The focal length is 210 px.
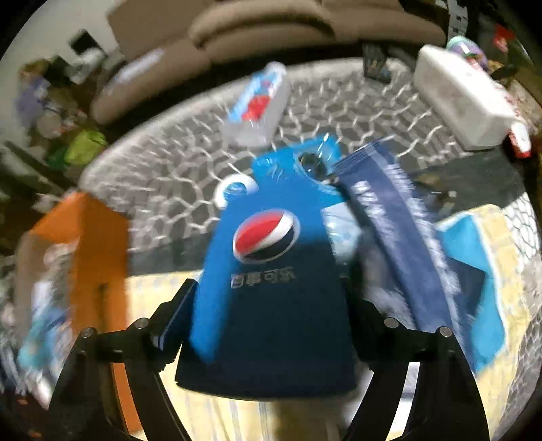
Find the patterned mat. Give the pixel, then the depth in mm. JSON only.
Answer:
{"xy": [176, 163], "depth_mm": 278}

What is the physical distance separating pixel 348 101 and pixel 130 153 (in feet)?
1.292

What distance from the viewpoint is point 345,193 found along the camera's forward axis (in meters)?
0.192

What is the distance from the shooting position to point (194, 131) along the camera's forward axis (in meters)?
0.297

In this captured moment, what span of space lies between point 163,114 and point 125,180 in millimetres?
164

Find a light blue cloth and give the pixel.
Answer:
(474, 265)

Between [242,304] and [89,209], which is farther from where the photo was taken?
[89,209]

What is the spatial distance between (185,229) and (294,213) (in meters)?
0.148

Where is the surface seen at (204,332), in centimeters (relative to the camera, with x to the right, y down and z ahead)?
(-2.8, 4.8, 8.3)

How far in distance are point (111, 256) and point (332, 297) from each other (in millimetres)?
255

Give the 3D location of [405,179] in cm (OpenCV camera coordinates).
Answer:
(11.8, -3.8, 14.5)

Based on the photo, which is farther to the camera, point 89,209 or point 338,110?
point 338,110

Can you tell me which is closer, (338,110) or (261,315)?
(261,315)

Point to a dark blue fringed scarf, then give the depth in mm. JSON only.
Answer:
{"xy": [400, 231], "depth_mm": 146}

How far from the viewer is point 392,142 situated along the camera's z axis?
214mm

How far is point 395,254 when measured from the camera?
14.6cm

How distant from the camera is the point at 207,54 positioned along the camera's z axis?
0.580m

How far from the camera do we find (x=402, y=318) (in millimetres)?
138

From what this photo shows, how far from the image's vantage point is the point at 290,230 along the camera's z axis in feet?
0.408

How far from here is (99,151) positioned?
86.3cm
